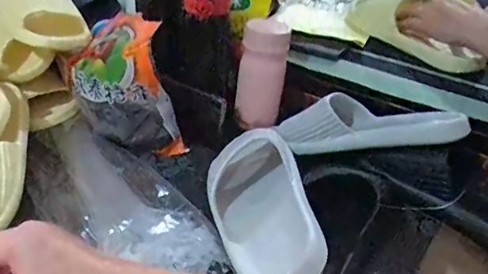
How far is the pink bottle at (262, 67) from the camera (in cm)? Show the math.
Opposite edges: (269, 18), (253, 129)
Actual span: about 16.1 cm
Span in pixels = sqrt((269 - 253)^2 + (129 - 18)^2) = 112 px
Focal length: about 480 px
Distance from the camera = focal length * actual span / span in pixels = 480 * 16.1 / 112 = 69.0 cm
